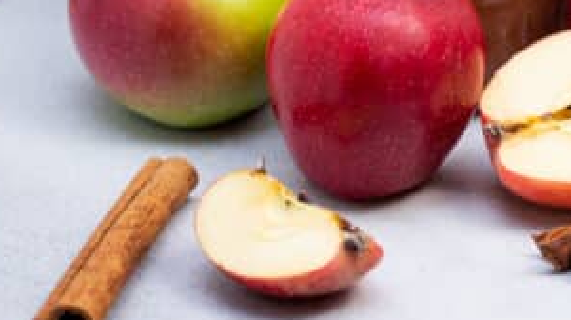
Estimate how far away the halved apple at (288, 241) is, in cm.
74.7
